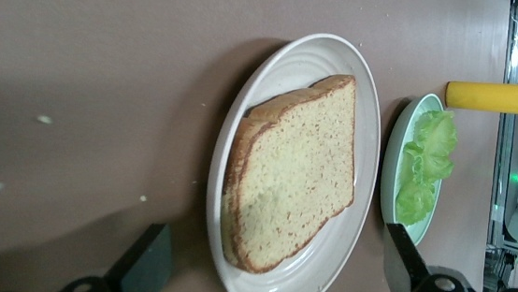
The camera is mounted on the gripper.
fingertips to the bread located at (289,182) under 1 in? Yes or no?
No.

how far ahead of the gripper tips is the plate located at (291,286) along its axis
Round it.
Roughly 10 cm.

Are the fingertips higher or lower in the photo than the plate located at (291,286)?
Higher.

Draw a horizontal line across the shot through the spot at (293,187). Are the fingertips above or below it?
Below.

